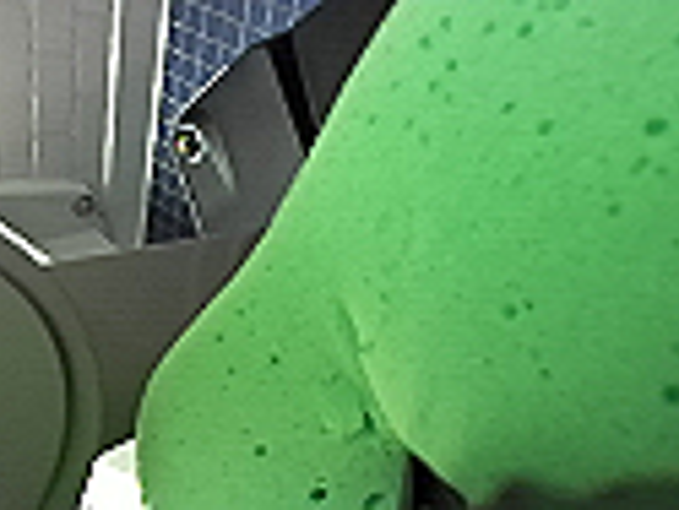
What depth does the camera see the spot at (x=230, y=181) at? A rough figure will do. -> 65cm.
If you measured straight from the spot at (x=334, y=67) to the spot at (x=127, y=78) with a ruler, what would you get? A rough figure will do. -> 77cm.
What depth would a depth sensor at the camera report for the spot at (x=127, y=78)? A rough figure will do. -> 113cm.
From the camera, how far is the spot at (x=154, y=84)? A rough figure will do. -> 108cm.
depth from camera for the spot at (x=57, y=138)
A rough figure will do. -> 111cm.
